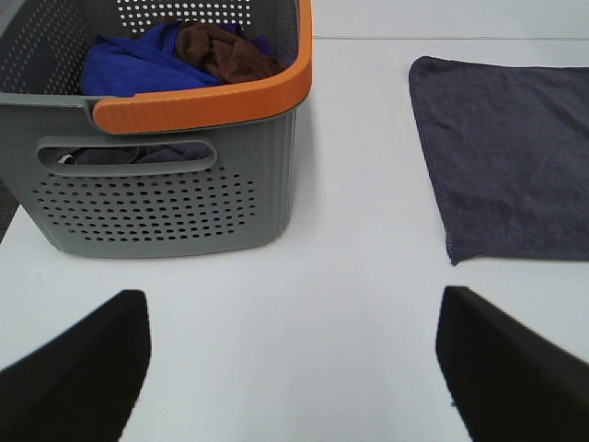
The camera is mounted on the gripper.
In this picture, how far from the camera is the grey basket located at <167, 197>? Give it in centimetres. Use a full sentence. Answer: The grey basket located at <167, 197> lies at roughly 35.6 centimetres from the camera.
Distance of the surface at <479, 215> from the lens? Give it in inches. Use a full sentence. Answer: Relative to the camera, the surface at <479, 215> sits at a depth of 18.5 inches.
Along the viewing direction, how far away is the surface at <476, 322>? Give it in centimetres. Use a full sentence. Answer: In this image, the depth of the surface at <476, 322> is roughly 9.9 centimetres.
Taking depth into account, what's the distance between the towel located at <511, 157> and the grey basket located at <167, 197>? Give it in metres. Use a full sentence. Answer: The towel located at <511, 157> and the grey basket located at <167, 197> are 0.394 metres apart.
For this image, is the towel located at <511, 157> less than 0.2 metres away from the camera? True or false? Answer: False
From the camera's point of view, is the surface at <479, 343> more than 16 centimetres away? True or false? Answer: False
